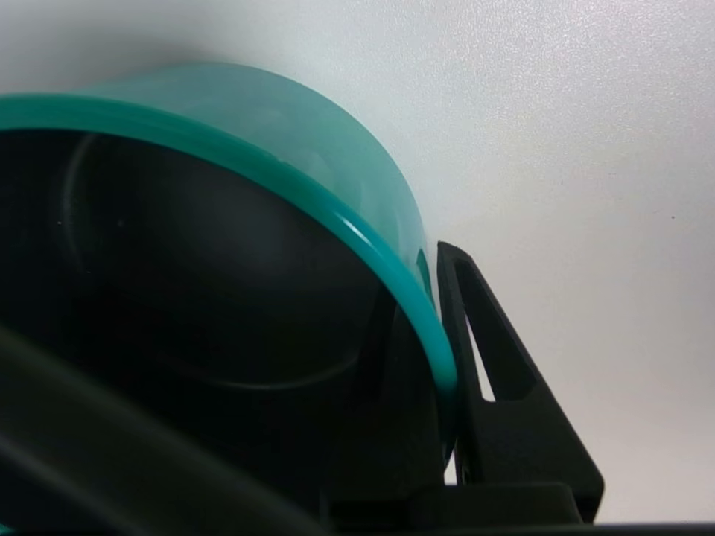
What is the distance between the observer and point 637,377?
16.0 cm

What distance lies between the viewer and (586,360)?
0.158 m

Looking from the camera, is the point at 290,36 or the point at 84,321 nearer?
the point at 290,36

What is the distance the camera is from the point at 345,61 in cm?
12.0

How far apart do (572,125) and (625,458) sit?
0.136m

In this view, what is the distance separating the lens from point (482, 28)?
113mm

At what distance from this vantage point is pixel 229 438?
5.99 inches

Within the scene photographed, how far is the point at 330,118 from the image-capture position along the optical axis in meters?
0.112

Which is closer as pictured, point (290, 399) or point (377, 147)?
point (377, 147)

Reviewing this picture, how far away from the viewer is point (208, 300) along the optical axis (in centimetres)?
15.8

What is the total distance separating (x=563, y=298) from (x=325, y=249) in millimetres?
76

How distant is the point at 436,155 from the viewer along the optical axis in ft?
0.423

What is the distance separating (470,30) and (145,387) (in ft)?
0.454

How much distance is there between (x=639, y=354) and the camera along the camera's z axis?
0.509ft

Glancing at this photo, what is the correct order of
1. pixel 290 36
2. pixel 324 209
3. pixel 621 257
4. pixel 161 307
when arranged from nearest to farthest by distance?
pixel 324 209
pixel 290 36
pixel 621 257
pixel 161 307

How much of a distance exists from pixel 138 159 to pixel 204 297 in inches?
1.82

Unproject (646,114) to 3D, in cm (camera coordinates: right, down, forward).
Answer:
(7.4, -4.0, 11.8)

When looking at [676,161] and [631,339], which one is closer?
[676,161]

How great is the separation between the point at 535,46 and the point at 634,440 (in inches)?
5.85

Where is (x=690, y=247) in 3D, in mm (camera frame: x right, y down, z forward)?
(99, -6, 135)

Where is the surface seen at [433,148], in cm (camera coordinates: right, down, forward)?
(2.1, -3.2, 12.8)

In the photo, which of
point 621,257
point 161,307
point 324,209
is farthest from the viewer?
point 161,307

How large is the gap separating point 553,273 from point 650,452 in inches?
3.75
